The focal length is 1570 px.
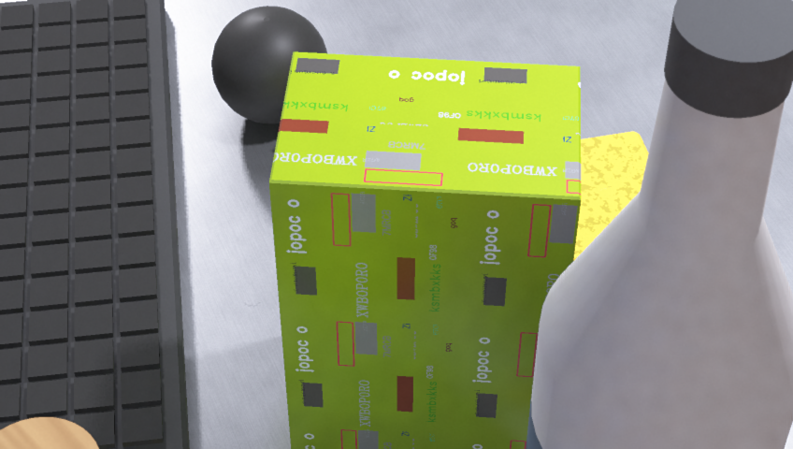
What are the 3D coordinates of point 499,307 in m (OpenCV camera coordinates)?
(0.037, 0.030, 0.562)

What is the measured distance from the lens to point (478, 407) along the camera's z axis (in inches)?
23.89

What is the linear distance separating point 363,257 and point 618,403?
15.2cm

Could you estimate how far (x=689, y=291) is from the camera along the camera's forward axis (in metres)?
0.40

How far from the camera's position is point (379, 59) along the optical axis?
56.6 centimetres

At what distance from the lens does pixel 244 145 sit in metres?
0.76

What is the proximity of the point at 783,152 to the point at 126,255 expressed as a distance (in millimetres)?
318

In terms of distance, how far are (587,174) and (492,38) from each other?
0.13 m

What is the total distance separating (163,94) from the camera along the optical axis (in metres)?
0.77

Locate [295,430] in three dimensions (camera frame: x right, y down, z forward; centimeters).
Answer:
(-4.0, 8.2, 62.7)

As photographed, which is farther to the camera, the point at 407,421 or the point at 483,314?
the point at 407,421

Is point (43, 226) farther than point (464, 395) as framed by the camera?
Yes

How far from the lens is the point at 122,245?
2.284 feet

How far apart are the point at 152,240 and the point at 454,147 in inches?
8.26

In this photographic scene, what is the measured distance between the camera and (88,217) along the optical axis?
2.322 ft

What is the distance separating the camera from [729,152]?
1.218ft

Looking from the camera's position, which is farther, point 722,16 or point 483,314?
point 483,314
